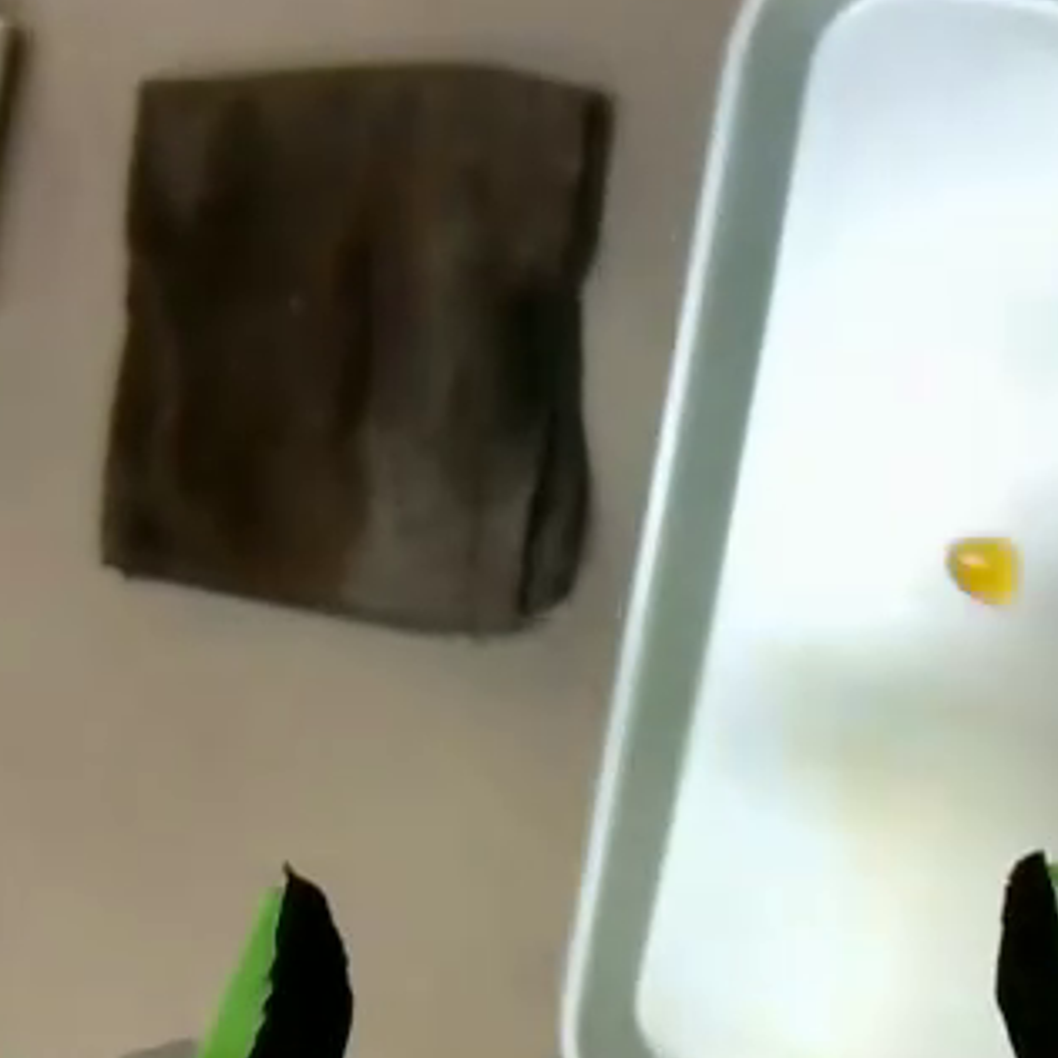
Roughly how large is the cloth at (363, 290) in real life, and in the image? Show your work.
Real size: about 16.3 cm
Opposite edges: (337, 612), (381, 70)
Apparent size = sqrt((381 - 337)^2 + (612 - 70)^2) = 544 px
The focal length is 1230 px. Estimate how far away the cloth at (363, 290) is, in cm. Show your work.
Depth = focal length * real size / apparent size = 1230 * 16.3 / 544 = 36.9 cm
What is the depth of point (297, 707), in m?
0.382
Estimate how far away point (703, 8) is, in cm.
32.1
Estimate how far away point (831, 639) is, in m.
0.324
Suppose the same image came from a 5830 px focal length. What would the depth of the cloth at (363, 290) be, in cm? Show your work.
Depth = focal length * real size / apparent size = 5830 * 16.3 / 544 = 174.7 cm
